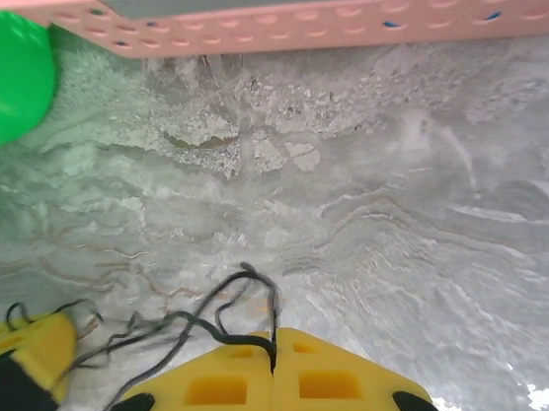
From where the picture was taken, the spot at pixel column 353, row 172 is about 0.164 metres away.
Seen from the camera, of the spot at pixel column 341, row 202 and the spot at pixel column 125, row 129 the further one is the spot at pixel column 125, row 129.
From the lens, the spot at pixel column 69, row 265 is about 0.207 metres away.
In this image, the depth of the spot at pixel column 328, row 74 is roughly 0.168 metres.
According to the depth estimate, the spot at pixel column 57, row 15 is 0.140 metres from the camera.
